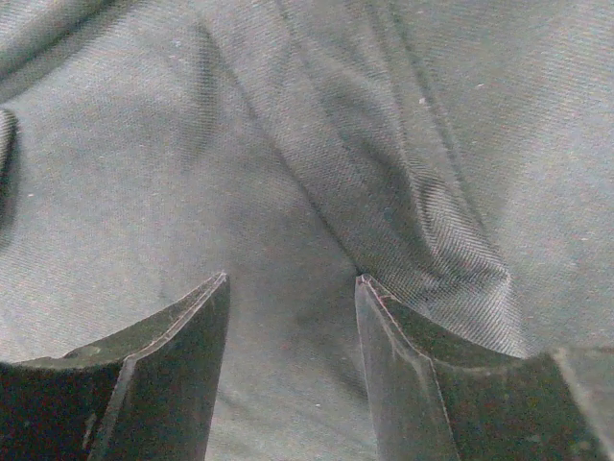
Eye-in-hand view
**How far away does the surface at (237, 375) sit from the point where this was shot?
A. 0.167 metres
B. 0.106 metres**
A.

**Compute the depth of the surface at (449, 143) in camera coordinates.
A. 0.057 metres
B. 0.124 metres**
B.

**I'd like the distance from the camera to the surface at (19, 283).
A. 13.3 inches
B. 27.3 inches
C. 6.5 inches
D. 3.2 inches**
C.

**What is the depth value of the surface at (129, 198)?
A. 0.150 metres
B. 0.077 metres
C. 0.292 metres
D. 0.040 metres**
A.

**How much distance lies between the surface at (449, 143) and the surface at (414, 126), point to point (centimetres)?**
1.3 centimetres.

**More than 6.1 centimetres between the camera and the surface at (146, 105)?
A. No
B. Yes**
B.

